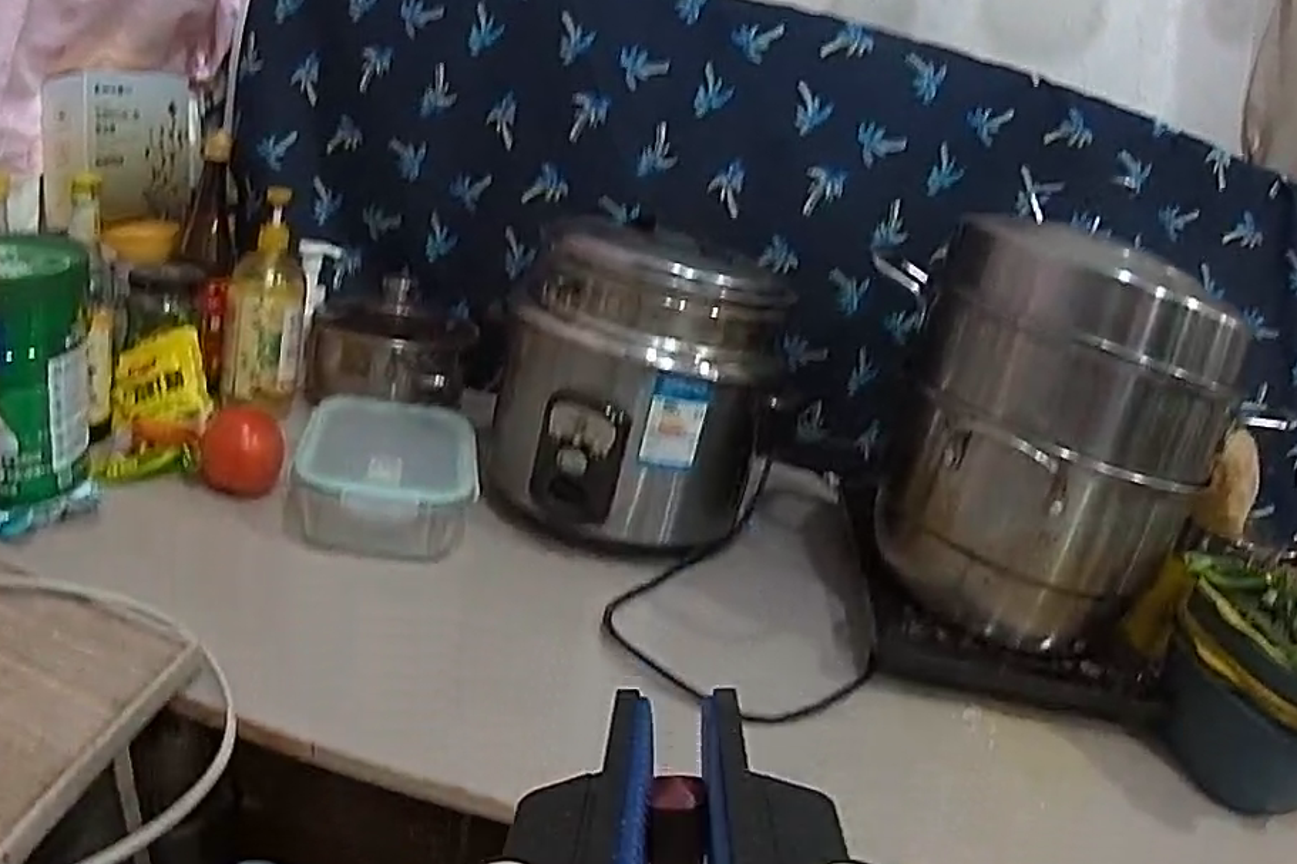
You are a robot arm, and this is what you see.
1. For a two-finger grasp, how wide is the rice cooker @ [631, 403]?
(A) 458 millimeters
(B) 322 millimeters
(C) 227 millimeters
(C) 227 millimeters
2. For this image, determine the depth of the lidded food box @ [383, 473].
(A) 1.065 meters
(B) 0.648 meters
(B) 0.648 meters
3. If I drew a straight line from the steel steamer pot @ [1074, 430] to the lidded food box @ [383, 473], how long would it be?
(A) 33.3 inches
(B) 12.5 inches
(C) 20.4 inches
(C) 20.4 inches
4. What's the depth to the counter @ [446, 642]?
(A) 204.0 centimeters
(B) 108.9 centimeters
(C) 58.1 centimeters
(C) 58.1 centimeters
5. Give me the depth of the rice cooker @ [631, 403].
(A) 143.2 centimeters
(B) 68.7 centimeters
(B) 68.7 centimeters
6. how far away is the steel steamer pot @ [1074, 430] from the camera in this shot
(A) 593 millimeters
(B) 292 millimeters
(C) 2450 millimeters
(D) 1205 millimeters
(A) 593 millimeters
